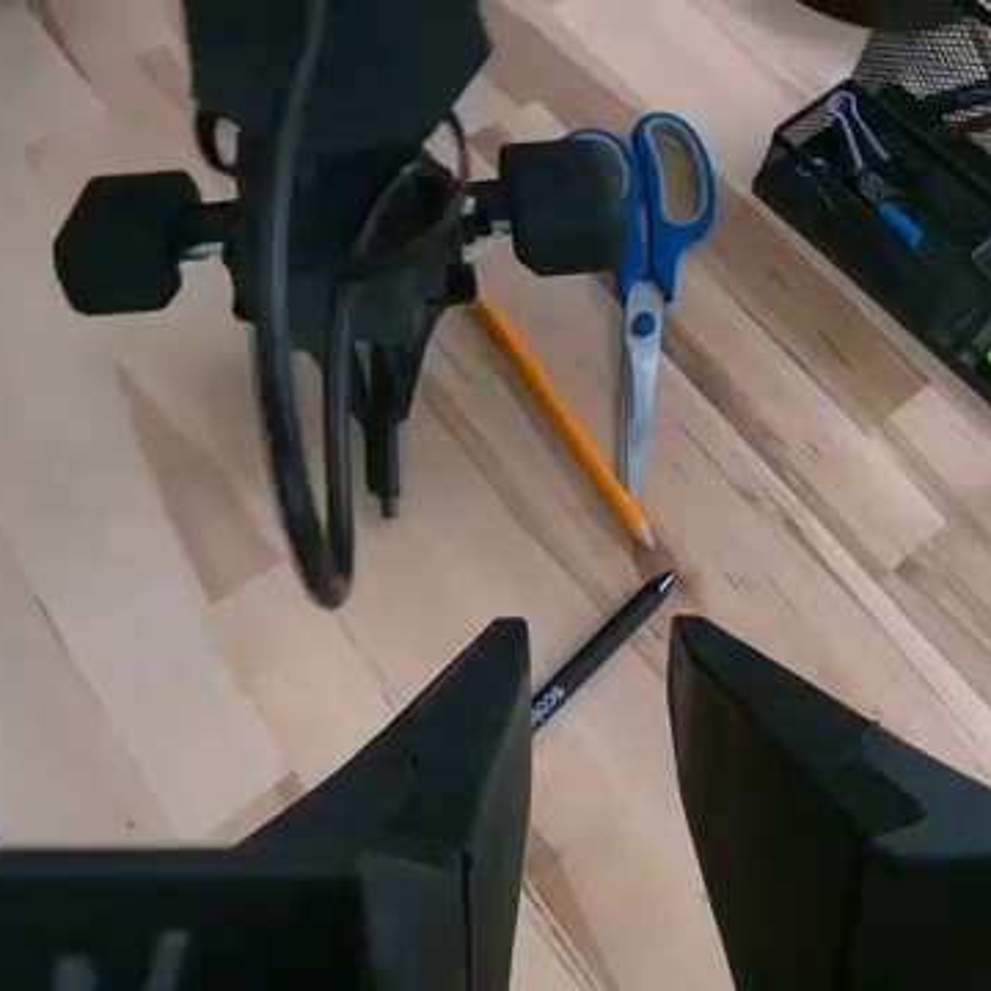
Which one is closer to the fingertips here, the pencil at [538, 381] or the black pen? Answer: The black pen
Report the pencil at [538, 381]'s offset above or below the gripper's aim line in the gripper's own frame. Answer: Down: 0.032 metres
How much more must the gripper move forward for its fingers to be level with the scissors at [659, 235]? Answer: 0.323 metres
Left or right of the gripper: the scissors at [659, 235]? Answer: Right
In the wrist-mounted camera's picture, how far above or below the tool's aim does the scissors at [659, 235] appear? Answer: Up: 0.024 metres
